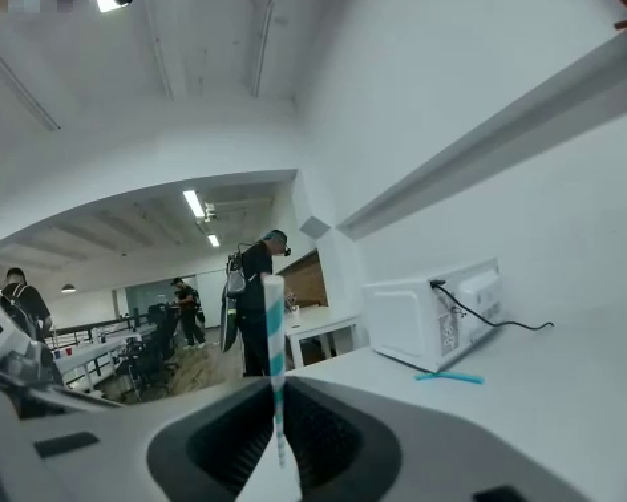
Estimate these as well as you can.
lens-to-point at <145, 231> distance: 3.96 m
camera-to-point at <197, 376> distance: 2.13 m
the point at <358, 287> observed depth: 1.69 m
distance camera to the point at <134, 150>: 1.37 m
